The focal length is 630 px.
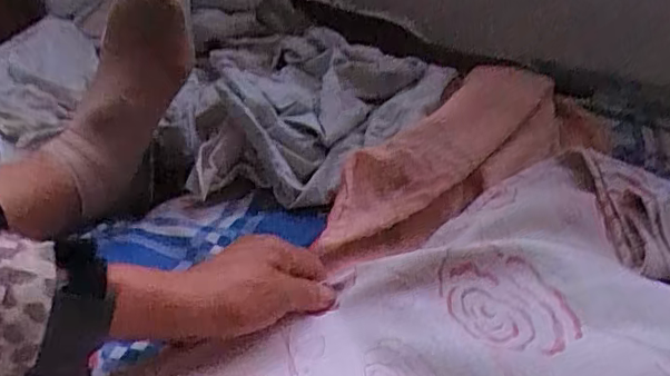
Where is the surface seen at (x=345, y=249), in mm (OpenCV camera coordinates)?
(8, 48, 485)

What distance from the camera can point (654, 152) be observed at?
0.62m

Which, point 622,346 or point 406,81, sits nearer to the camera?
point 622,346

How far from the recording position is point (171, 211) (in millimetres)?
517

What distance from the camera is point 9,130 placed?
0.57 meters

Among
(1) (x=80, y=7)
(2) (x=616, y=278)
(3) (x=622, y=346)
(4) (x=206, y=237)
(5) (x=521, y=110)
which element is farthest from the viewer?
(1) (x=80, y=7)

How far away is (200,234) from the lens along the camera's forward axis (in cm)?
50.0

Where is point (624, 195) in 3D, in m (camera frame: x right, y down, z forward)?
(0.237, 0.006, 0.515)

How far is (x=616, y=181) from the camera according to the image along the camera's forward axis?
0.52 meters

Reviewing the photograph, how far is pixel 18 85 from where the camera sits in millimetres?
587

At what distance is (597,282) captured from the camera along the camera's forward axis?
426 millimetres

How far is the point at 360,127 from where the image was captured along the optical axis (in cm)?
56.9

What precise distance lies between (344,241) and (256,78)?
18.9 cm

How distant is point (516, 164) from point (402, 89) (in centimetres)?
13.8

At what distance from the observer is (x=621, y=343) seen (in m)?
0.38

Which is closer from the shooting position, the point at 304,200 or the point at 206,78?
the point at 304,200

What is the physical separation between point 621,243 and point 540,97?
19.0 centimetres

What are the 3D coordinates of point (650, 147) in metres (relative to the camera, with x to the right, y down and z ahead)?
(0.314, -0.040, 0.626)

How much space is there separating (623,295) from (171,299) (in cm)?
29.2

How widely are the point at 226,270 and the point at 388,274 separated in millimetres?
120

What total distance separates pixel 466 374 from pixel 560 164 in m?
0.24

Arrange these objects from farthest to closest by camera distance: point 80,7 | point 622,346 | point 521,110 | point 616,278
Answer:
1. point 80,7
2. point 521,110
3. point 616,278
4. point 622,346

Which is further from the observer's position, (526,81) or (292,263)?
(526,81)
